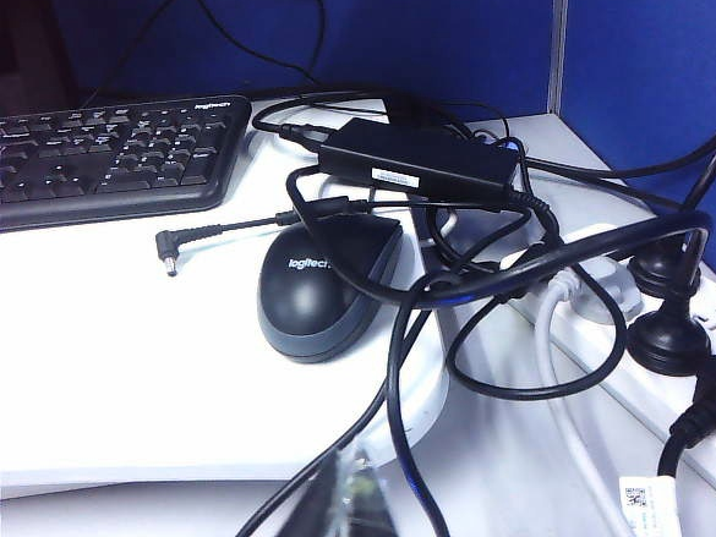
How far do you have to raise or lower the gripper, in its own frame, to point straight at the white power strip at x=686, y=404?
4 inches down.

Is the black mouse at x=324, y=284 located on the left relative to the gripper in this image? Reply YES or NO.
YES.

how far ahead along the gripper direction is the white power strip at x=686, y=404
Roughly 4 inches.

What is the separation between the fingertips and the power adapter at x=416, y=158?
Roughly 11 inches.

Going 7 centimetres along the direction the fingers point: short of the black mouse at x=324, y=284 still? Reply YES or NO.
YES.

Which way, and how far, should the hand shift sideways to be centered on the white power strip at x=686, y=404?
5 inches right.

